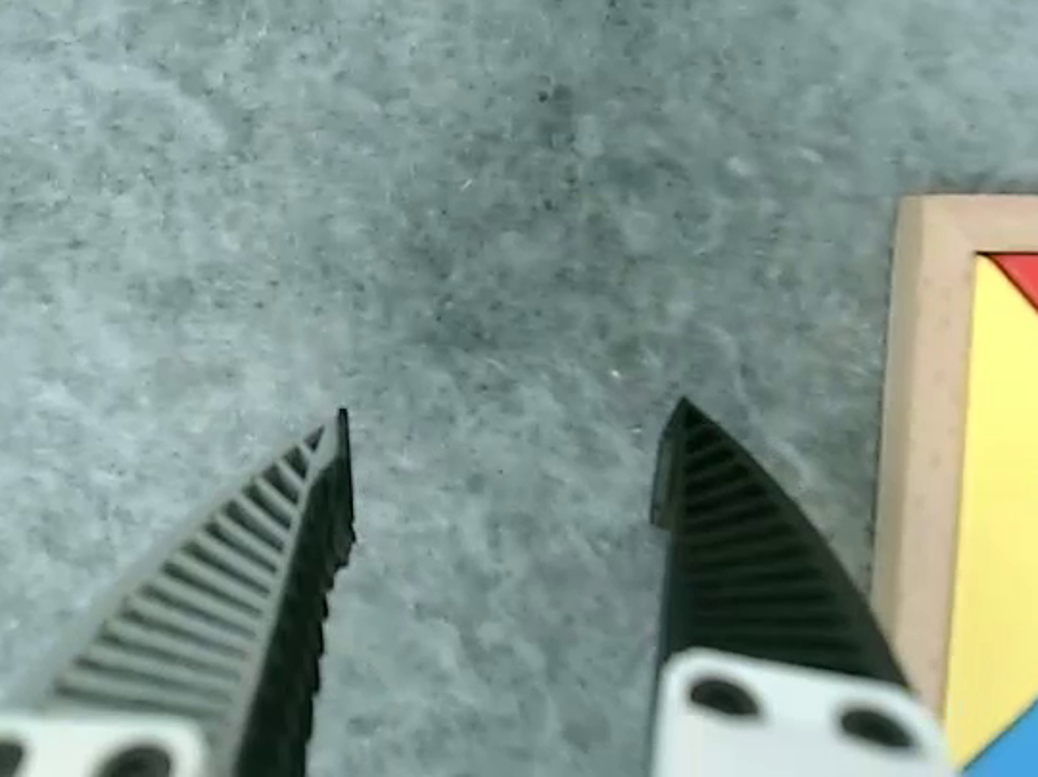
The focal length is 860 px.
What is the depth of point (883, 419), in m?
0.161
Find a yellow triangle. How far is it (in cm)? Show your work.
Position in the image: (1014, 561)
Edges: (1004, 727), (1034, 312)
Size in pixels = sqrt((1034 - 1004)^2 + (727 - 312)^2) = 416 px
True size: about 7.8 cm
Distance from the camera = focal length * true size / size in pixels = 860 * 7.8 / 416 = 16.1 cm
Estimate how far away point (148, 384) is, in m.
0.155
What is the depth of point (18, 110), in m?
0.150
